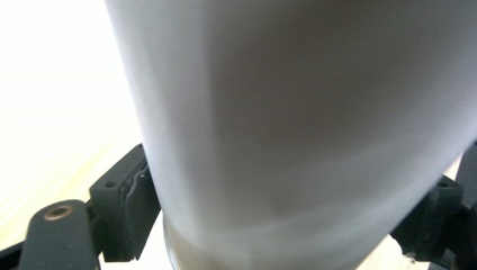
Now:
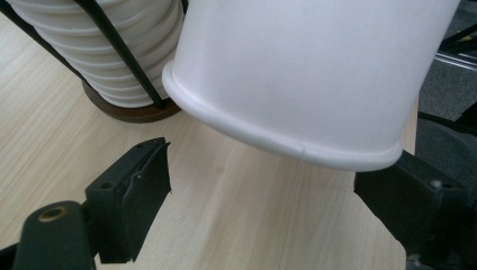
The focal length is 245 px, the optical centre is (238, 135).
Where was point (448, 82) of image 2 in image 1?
out of view
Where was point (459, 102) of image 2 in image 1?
out of view
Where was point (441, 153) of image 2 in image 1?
out of view
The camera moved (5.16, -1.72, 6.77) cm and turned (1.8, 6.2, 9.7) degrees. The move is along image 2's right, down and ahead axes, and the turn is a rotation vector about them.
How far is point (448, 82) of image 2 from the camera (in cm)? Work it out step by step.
Match in image 1: out of view, so can't triangulate
Depth by eye ≈ 111.5 cm
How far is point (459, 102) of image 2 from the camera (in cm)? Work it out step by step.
Match in image 1: out of view, so can't triangulate
Depth by eye ≈ 107.8 cm
